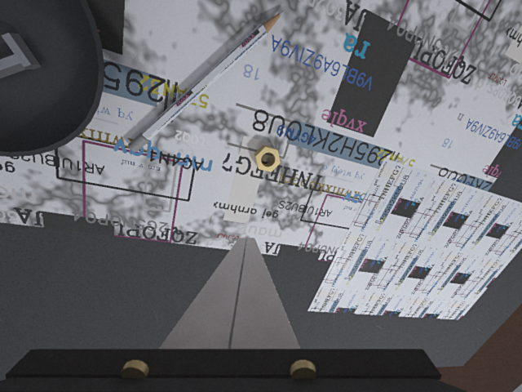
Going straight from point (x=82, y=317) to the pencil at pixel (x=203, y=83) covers 25.9 centimeters.
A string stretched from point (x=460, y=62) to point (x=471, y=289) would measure 33.7 centimeters.
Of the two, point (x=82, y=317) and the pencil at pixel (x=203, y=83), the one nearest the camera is the pencil at pixel (x=203, y=83).
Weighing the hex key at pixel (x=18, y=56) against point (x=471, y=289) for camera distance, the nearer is the hex key at pixel (x=18, y=56).
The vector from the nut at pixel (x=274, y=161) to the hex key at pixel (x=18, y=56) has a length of 17.1 centimeters.
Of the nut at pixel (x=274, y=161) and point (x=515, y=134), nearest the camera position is the nut at pixel (x=274, y=161).
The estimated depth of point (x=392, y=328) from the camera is 32.9 centimeters.
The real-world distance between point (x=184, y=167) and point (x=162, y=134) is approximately 3.0 centimeters.
